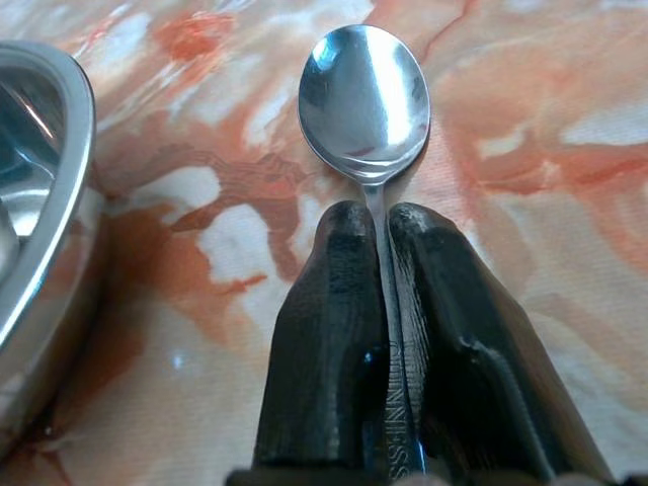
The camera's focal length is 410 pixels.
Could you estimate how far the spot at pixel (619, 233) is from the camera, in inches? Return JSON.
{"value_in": 3.7}

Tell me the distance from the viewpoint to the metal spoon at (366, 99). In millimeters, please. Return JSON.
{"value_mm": 116}

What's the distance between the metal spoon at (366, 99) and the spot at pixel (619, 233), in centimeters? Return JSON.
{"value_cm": 7.2}

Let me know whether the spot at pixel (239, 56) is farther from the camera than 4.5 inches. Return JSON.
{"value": true}

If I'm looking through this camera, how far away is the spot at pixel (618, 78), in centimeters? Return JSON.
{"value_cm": 11.5}

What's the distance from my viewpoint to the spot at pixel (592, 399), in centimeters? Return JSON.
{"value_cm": 7.9}

